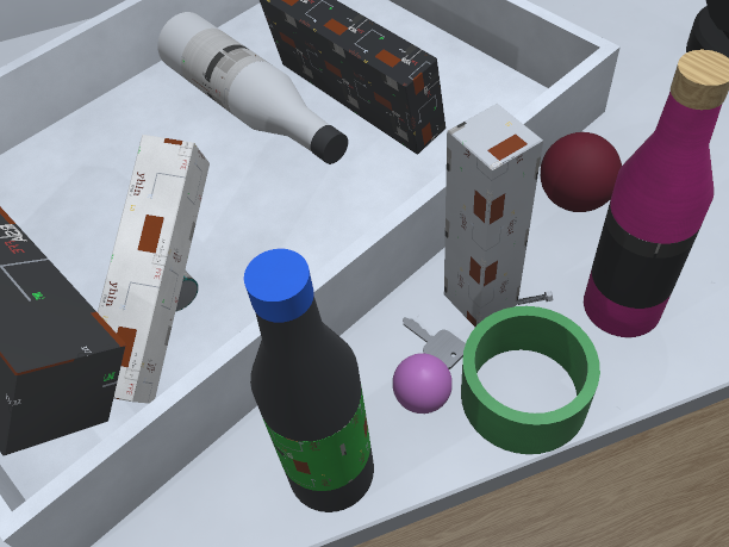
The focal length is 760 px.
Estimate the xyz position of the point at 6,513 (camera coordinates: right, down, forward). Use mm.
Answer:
(-211, 141, 455)

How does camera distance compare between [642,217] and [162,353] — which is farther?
[162,353]

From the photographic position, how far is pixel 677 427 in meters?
1.518

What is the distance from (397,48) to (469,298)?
23.2cm

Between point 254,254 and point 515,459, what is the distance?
274 millimetres

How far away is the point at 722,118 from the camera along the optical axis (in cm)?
70.9

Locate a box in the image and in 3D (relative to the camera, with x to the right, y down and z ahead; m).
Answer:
(357,63), at (-0.006, -0.182, 0.665)

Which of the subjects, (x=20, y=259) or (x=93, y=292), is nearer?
(x=20, y=259)

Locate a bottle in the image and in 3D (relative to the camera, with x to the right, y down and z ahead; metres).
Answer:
(659, 203), at (0.180, -0.043, 0.464)

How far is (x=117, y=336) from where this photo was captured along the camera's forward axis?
48.8cm

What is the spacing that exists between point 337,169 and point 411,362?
23.7 centimetres

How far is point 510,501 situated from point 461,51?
958mm

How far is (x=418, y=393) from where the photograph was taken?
0.524 meters

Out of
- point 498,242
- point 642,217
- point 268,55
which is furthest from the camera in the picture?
point 268,55

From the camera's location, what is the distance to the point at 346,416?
0.421 metres

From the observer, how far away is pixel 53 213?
0.694 m

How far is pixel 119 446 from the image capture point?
47.5cm

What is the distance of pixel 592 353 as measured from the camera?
51.9cm

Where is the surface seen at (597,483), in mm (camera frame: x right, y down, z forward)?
(448, 404, 1464)
